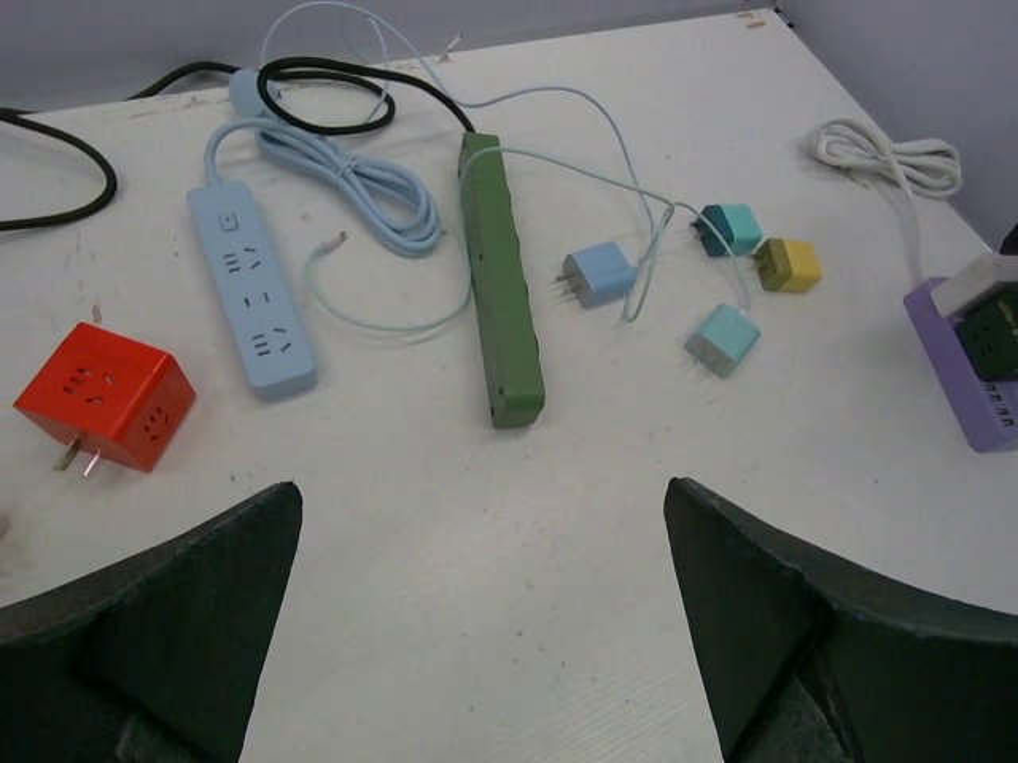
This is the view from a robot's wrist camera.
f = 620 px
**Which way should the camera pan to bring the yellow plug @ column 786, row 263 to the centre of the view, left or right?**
right

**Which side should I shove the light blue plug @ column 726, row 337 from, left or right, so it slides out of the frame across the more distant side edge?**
right

